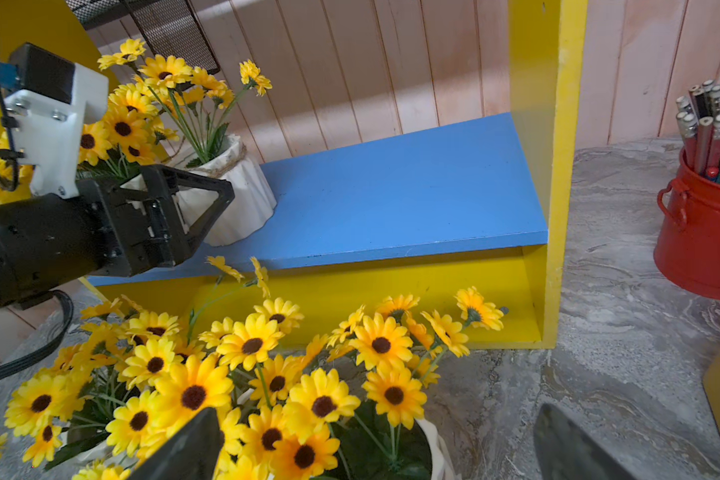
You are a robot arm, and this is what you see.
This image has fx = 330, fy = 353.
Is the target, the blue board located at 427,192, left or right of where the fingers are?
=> Right
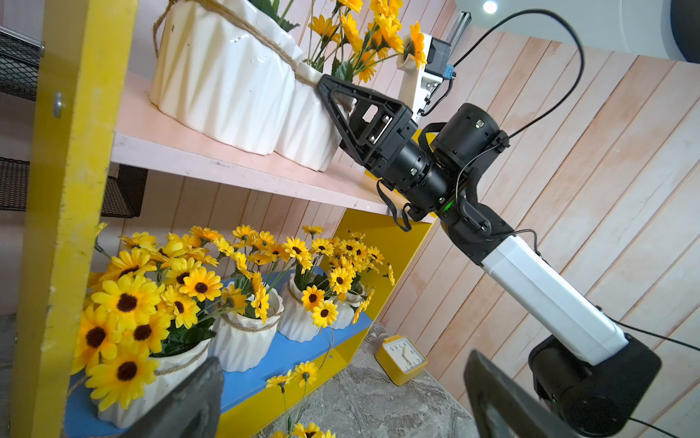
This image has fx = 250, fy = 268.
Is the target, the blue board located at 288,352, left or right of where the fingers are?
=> Left
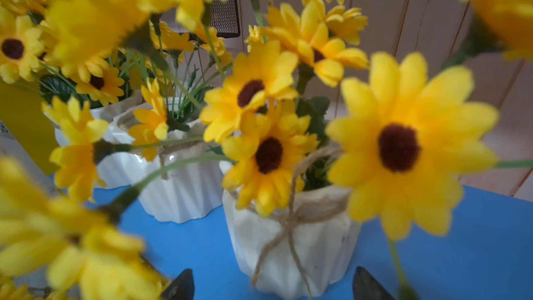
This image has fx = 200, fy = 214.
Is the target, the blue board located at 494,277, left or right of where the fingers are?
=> Right
